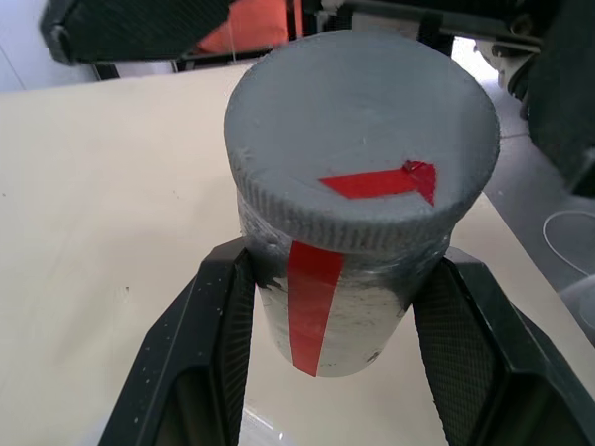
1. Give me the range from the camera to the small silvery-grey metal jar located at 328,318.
about 8.1 cm
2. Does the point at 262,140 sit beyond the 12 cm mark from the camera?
no
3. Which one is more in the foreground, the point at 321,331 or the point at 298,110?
the point at 298,110
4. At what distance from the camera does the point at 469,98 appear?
about 6.9 cm
